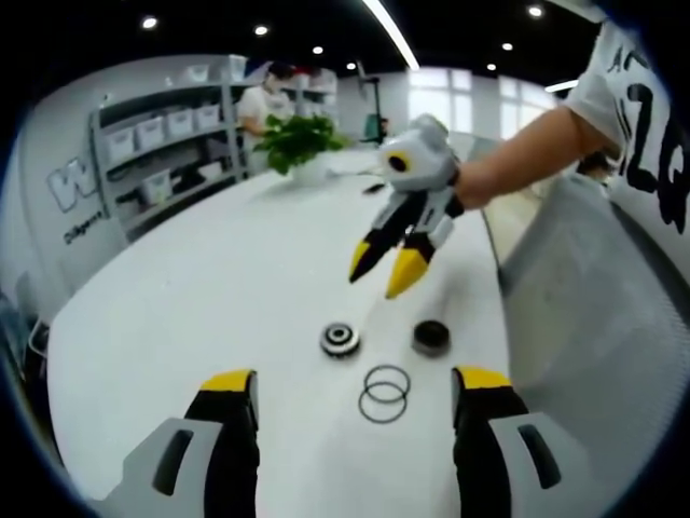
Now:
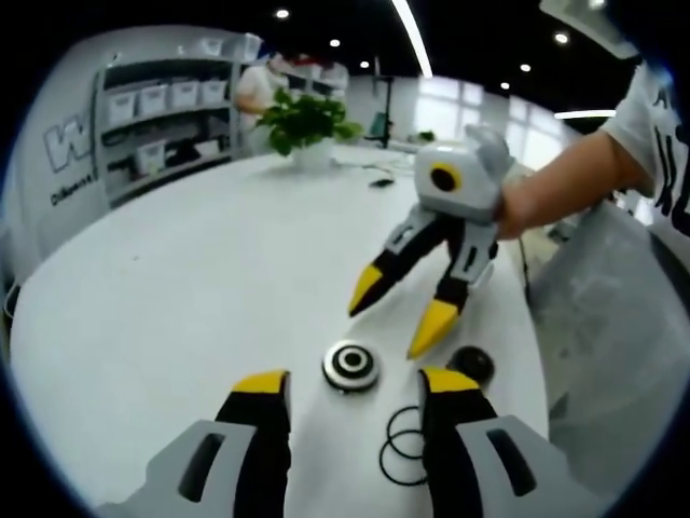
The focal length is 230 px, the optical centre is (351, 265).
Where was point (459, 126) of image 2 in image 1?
[452, 113]
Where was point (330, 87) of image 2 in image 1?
[321, 94]
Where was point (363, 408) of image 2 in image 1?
[348, 367]
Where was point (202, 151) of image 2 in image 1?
[206, 174]
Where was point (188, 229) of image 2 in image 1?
[209, 252]
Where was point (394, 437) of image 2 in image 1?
[371, 386]
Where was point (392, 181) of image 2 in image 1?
[384, 185]
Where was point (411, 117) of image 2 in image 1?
[405, 111]
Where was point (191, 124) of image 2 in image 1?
[191, 150]
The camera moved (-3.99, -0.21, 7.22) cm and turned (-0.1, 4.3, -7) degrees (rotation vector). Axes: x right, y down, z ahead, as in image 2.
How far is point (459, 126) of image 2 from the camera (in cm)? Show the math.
Same point in image 1: (452, 113)
Lens distortion: too large to triangulate
Estimated depth ≈ 368.3 cm
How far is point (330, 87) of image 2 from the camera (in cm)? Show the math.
Same point in image 1: (321, 94)
Lens distortion: too large to triangulate
Estimated depth ≈ 324.5 cm
